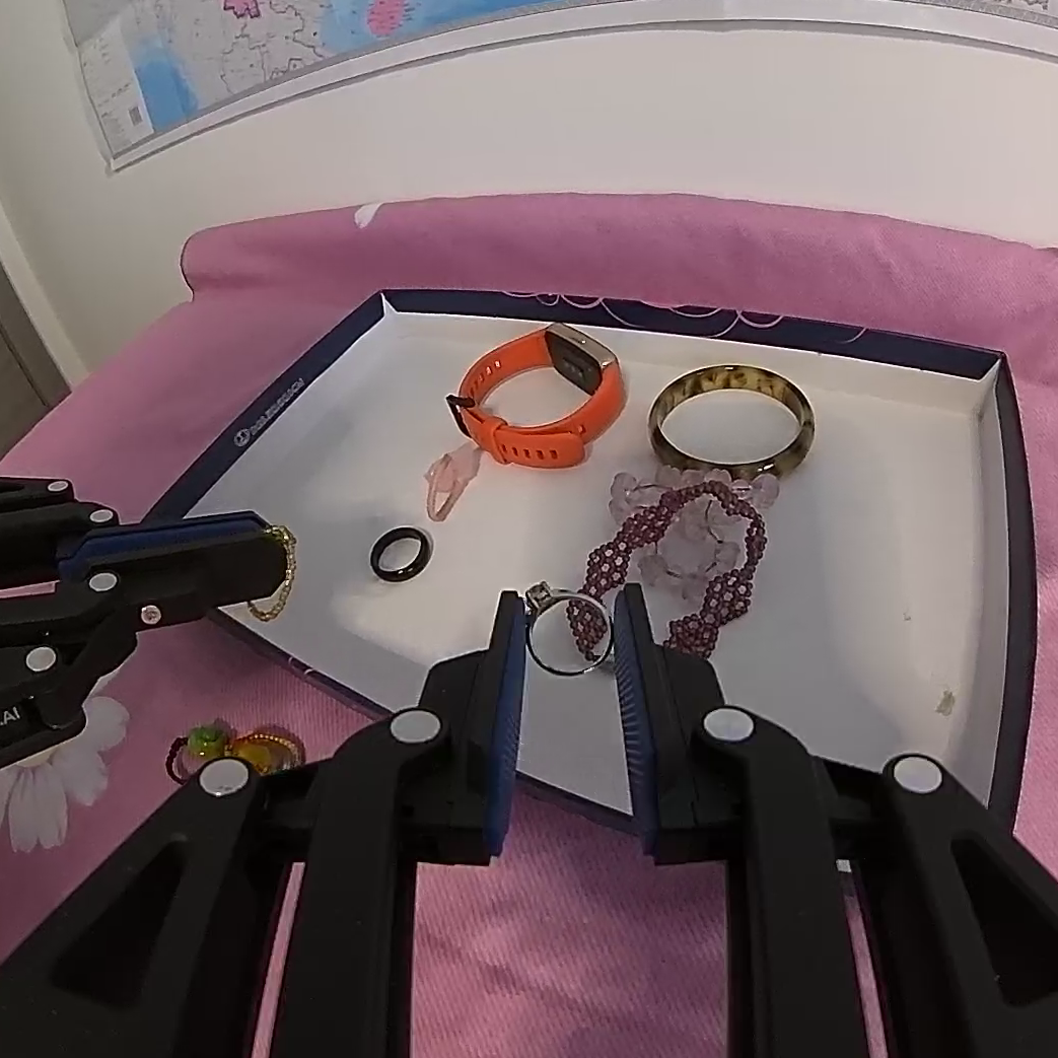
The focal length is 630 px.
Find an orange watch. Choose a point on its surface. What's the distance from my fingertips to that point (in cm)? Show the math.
Where the fingertips would meet: at (571, 628), depth ≈ 12.9 cm
Orange watch: at (559, 443), depth ≈ 22.1 cm
Ahead = object depth − fingertip depth = 22.1 − 12.9 = 9.2 cm
Right of the fingertips ≈ -0.4 cm
Down from the fingertips ≈ -4.1 cm
Total distance = √(ahead² + right² + down²) = √(9.2² + (-0.4)² + (-4.1)²) = 10.1 cm
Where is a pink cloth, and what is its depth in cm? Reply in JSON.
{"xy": [564, 956], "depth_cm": 11.1}
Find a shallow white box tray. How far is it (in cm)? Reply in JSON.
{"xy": [886, 635], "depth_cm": 15.8}
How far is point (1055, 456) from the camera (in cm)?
18.1
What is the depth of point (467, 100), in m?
0.324
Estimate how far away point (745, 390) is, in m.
0.244
